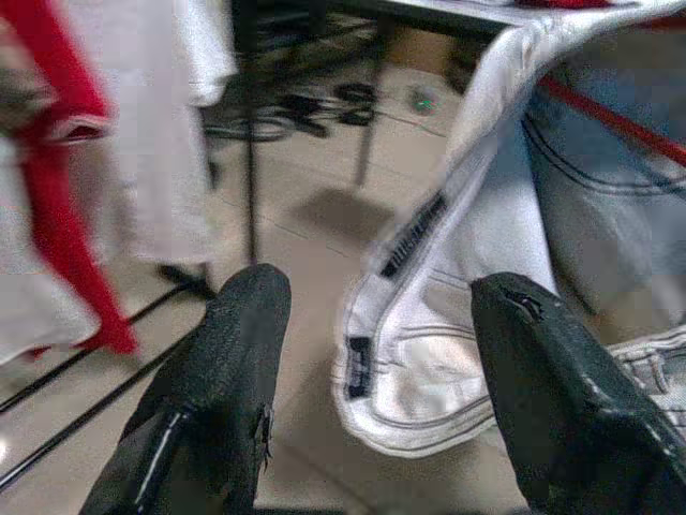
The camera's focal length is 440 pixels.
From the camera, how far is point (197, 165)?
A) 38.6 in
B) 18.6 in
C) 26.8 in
C)

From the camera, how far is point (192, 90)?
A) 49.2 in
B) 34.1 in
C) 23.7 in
C)

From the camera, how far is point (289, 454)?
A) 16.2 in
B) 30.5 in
B)

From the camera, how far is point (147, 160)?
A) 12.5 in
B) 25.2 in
B)

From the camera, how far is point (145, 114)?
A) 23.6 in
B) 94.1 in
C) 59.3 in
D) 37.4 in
A)

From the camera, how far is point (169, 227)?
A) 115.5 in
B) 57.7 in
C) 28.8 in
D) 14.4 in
C)

